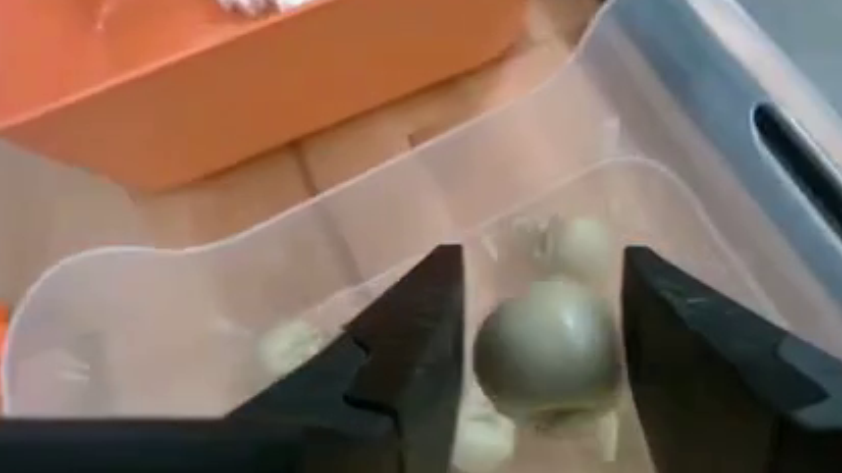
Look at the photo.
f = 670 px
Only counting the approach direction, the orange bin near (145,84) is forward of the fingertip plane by 9.0 cm.
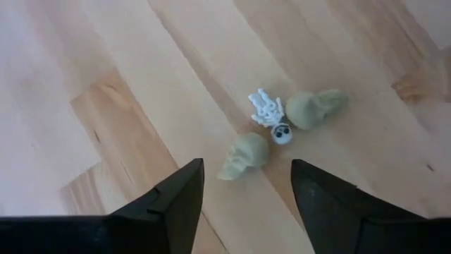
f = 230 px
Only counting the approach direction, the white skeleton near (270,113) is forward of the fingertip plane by 3.0 cm.
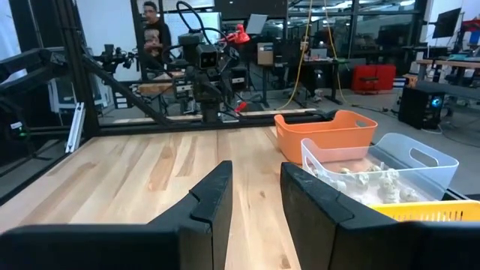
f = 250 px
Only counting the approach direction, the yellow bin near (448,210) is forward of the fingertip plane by 14.6 cm.
